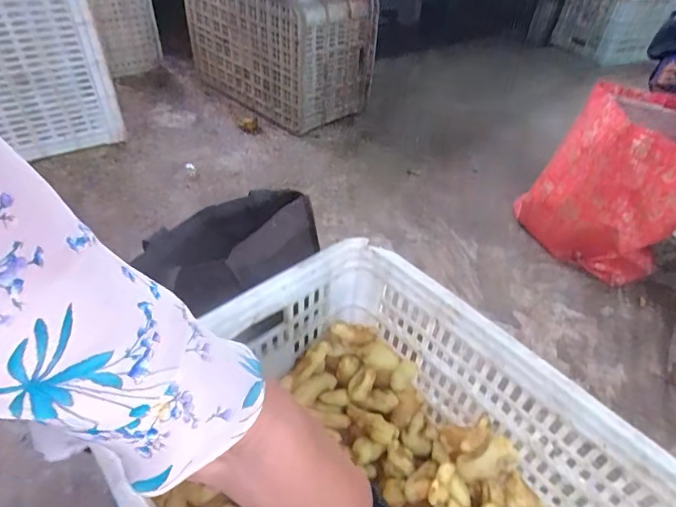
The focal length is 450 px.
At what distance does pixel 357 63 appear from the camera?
1.185 meters

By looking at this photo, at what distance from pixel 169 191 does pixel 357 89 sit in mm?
557

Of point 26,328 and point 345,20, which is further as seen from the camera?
point 345,20

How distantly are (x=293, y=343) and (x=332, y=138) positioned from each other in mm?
809

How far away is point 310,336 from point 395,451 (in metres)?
0.184

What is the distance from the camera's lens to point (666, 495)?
0.378 meters

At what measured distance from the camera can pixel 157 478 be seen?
0.272 meters

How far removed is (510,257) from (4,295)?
948 mm

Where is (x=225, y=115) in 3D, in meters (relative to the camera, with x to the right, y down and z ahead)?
(-0.309, -0.385, 1.271)

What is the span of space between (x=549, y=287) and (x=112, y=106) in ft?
3.425

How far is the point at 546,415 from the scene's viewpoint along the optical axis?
1.495ft

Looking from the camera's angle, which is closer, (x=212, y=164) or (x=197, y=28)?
(x=212, y=164)

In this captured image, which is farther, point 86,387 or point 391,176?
point 391,176

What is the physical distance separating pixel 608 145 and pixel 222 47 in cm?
97.3

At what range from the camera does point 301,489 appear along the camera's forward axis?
317 millimetres

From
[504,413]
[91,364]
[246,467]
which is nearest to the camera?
[91,364]

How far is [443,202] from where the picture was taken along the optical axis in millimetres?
1059

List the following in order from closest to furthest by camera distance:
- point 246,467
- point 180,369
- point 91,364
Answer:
point 91,364 → point 180,369 → point 246,467

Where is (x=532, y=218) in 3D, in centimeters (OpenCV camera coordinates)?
(44.7, -8.0, 99.7)

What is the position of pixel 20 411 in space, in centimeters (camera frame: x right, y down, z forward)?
(-14.0, 7.0, 21.0)

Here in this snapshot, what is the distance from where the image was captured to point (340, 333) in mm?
614

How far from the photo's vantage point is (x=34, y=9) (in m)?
0.860

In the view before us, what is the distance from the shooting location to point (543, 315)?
85.4cm
